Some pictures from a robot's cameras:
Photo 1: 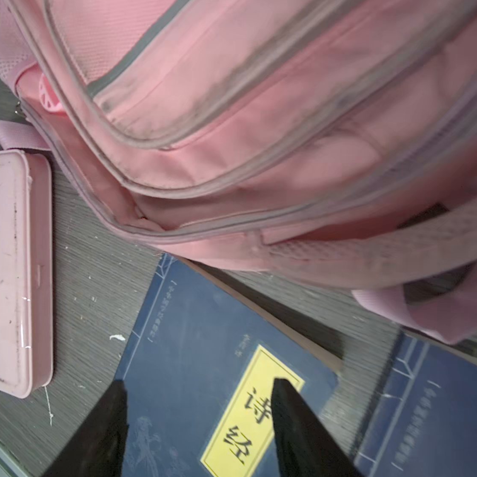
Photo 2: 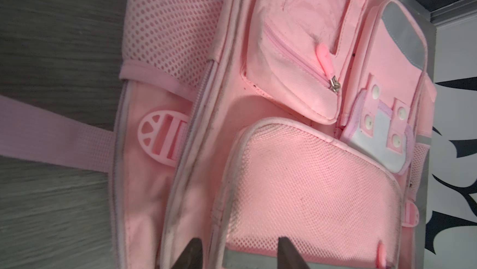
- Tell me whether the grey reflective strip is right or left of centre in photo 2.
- right
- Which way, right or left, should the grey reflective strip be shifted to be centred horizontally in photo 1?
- right
